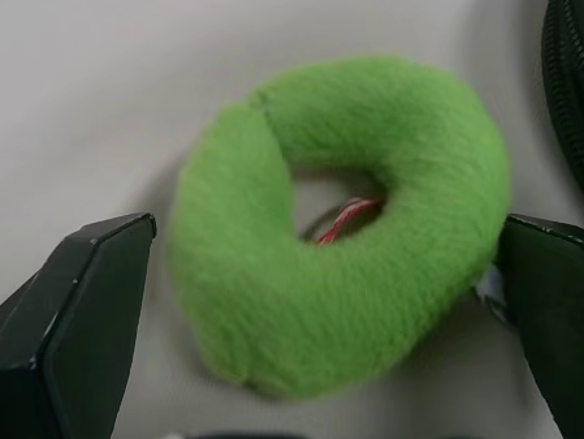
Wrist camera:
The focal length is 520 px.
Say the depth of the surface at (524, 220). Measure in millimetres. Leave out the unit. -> 88
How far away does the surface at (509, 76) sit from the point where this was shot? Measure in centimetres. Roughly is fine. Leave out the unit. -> 12
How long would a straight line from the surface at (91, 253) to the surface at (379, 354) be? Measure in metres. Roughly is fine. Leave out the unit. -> 0.05
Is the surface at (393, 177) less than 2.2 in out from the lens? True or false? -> false
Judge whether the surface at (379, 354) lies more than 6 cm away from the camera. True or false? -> true
